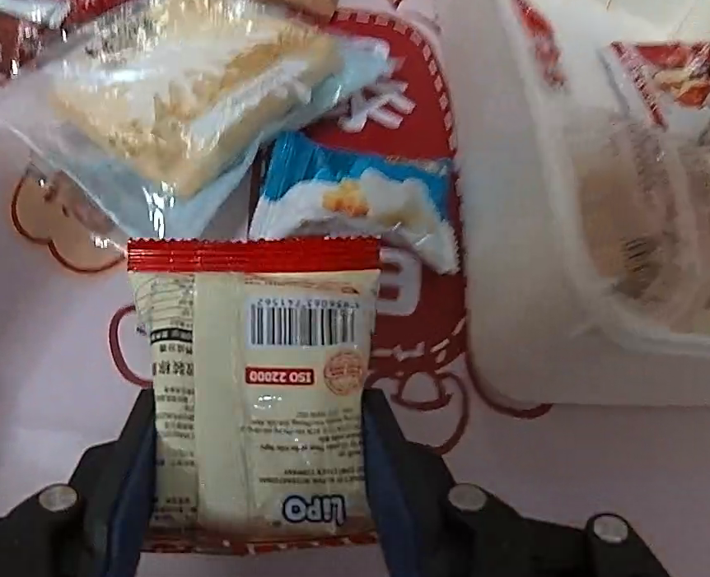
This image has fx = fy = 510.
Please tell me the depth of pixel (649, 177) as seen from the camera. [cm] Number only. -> 17.4
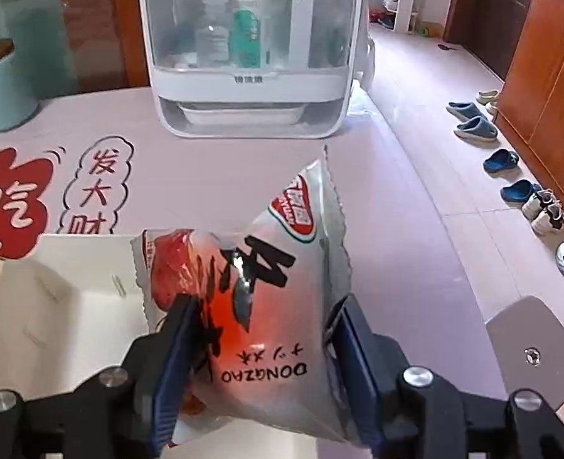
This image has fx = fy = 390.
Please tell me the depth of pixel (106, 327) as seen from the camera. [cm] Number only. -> 30.9
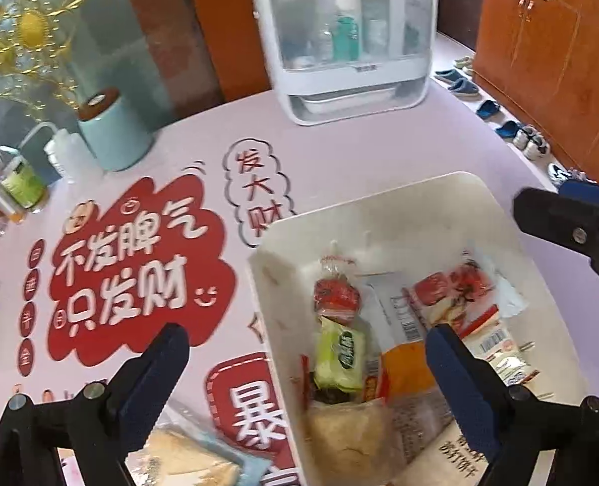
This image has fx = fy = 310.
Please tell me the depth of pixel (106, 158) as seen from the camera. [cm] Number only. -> 45.2
